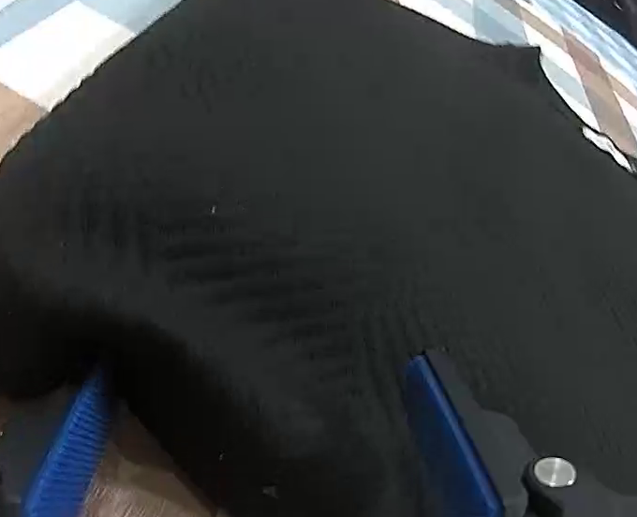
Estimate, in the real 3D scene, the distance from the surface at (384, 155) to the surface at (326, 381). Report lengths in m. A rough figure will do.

The actual distance between the surface at (384, 155) and the surface at (326, 381) is close to 0.11 meters.

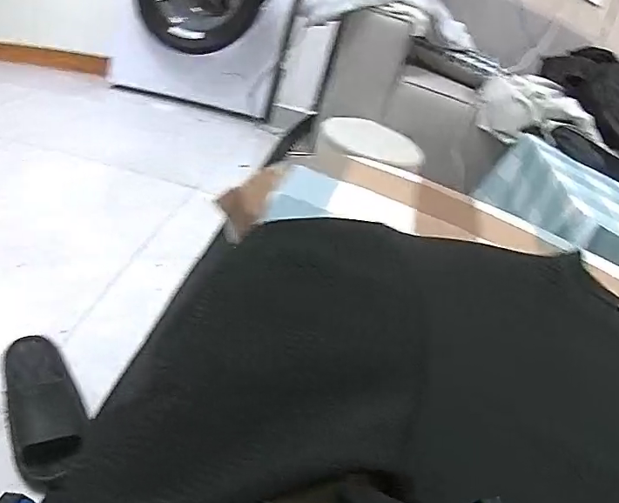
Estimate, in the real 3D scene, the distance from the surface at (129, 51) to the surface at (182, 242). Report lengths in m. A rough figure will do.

The actual distance between the surface at (129, 51) and the surface at (182, 242) is close to 1.22 meters.

